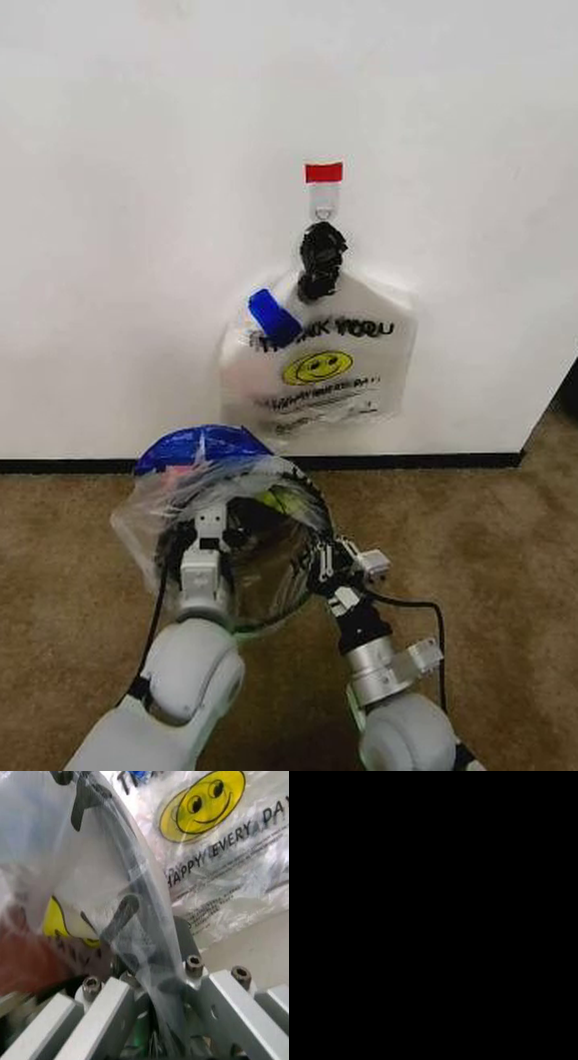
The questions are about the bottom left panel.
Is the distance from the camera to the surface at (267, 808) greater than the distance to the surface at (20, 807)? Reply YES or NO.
YES

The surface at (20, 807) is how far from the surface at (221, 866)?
310 millimeters

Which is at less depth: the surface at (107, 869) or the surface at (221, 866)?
the surface at (107, 869)

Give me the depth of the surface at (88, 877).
105 millimeters

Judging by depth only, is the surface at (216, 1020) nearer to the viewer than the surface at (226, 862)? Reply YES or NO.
YES

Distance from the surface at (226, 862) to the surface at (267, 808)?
79 millimeters

